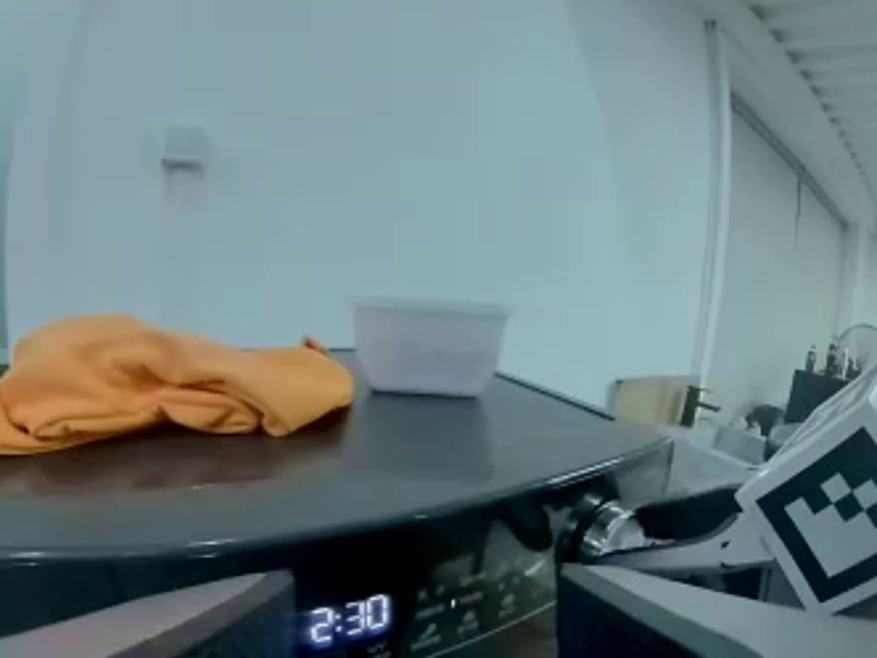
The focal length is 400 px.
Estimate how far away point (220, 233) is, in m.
0.76
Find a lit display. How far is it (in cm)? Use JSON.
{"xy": [350, 622], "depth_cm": 17.2}
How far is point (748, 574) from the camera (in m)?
0.15
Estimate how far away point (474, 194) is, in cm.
99.2
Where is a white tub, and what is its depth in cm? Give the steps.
Pixel: (429, 344)
Endpoints: (355, 343), (500, 352)
Size in pixels = √((500 − 355)² + (352 − 343)²) = 145 px
Physical size ≈ 14.3 cm
Depth = focal length × physical size / size in pixels = 400 × 14.3 / 145 = 39.4 cm
